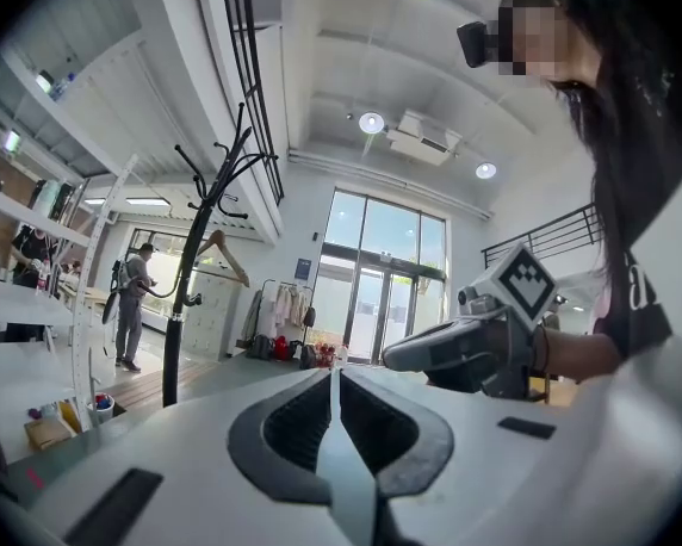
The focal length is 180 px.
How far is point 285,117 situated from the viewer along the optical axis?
10.100ft

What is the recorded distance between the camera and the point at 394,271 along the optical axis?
4543 millimetres

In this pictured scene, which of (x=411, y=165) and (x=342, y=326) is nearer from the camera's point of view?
(x=342, y=326)

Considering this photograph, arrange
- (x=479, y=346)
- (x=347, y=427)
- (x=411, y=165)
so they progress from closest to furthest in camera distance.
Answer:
(x=347, y=427) < (x=479, y=346) < (x=411, y=165)

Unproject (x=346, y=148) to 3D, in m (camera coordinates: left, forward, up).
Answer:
(-0.168, 4.427, 3.451)

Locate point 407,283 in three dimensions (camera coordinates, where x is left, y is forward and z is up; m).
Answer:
(-1.737, 4.572, -0.261)

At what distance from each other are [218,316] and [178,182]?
98.05 inches

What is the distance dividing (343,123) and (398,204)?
2.635 m

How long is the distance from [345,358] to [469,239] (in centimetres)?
492.5

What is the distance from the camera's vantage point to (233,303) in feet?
10.937

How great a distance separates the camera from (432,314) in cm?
448.4

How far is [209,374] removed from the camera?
1.912 meters

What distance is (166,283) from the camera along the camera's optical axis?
3426mm

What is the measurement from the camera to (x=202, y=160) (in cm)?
181.2

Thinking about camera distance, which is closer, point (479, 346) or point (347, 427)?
point (347, 427)

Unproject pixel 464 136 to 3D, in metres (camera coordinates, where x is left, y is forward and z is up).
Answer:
(-2.986, 3.273, 3.304)

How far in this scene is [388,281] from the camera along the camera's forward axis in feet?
14.709

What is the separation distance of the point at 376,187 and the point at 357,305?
10.559 ft

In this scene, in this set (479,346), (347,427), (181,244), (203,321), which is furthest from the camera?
(181,244)

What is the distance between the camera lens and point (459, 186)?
480.0 centimetres

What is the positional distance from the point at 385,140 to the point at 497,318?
207.78 inches

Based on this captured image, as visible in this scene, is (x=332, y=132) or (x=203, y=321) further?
(x=332, y=132)

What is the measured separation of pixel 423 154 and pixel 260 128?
3773 millimetres
